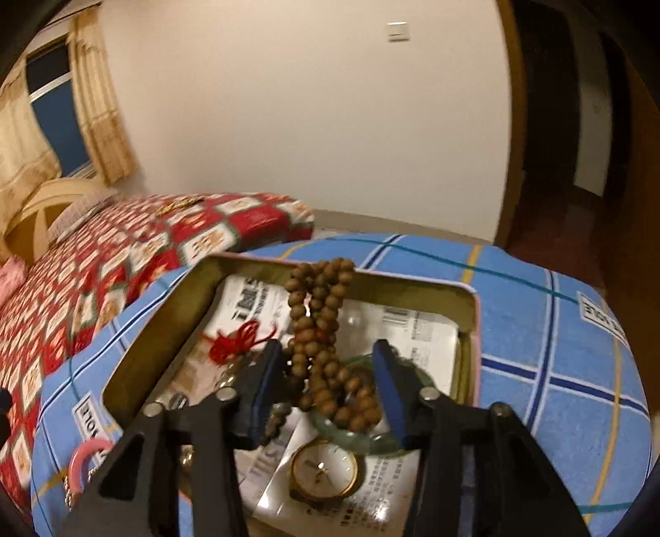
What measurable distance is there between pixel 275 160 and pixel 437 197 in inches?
36.20

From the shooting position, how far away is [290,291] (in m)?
0.135

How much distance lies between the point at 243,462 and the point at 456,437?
0.119m

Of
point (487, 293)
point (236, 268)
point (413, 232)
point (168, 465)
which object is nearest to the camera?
point (168, 465)

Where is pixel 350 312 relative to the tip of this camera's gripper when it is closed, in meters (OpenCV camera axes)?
(0.018, -0.016, 0.040)

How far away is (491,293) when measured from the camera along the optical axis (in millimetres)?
161

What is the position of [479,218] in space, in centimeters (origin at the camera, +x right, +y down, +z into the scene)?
(73.4, -29.4, 98.7)

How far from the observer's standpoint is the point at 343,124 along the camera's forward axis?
102.2 cm

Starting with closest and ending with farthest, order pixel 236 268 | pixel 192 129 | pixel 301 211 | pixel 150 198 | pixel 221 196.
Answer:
1. pixel 236 268
2. pixel 301 211
3. pixel 221 196
4. pixel 150 198
5. pixel 192 129

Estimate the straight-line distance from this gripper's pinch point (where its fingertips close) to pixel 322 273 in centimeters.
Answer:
4.3

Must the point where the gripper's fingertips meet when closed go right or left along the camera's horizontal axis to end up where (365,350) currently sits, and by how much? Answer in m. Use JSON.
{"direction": "right", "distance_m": 0.026}

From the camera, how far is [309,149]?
3.938 ft

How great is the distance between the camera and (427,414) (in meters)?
0.069

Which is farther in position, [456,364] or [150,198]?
[150,198]

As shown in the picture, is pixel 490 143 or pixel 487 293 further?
pixel 490 143

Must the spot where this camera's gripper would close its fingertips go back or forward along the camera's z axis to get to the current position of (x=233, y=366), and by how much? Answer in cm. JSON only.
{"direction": "forward", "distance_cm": 3.0}

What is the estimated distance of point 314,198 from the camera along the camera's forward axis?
4.631ft

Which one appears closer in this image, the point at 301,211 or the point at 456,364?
the point at 456,364

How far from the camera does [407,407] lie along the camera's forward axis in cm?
7.1

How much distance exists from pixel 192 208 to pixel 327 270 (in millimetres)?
471

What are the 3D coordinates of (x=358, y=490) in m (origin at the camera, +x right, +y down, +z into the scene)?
(0.018, 0.105, 0.095)

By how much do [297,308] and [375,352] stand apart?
4.6 centimetres

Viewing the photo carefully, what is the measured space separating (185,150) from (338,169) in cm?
137.7

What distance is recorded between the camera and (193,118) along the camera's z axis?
4.504ft

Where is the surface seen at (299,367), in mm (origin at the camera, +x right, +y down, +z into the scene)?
(-11, 41, 116)

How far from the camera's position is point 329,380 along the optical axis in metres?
0.114

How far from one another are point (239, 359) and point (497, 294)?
0.637ft
